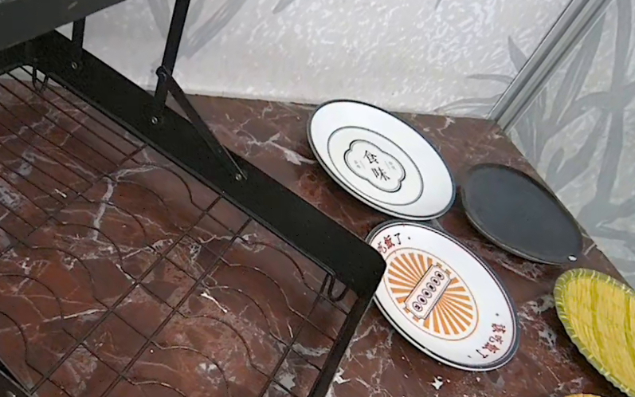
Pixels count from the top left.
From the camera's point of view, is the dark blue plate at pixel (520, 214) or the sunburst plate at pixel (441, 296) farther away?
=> The more distant is the dark blue plate.
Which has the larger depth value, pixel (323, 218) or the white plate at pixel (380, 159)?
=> It would be the white plate at pixel (380, 159).
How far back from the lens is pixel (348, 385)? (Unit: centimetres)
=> About 45.6 cm from the camera.
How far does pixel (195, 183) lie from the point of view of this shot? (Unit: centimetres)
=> Estimated at 55.1 cm.
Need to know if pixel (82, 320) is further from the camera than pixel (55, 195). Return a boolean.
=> false
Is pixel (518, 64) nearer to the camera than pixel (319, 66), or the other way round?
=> I'd say pixel (319, 66).
